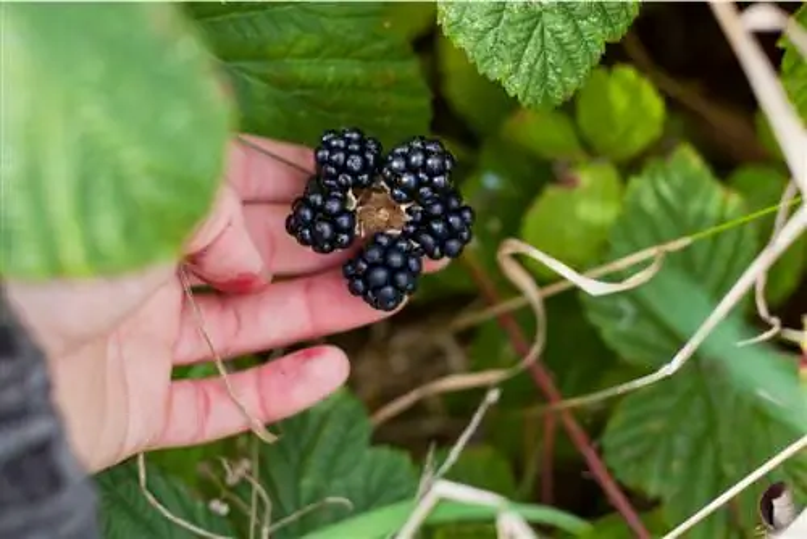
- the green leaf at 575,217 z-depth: 24.0 in.
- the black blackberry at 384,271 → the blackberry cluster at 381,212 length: 0.7 in.
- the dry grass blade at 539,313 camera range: 22.9 in.
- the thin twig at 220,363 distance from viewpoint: 21.4 in.
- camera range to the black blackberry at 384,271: 21.0 in.
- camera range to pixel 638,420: 23.3 in.
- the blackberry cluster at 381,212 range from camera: 21.3 in.
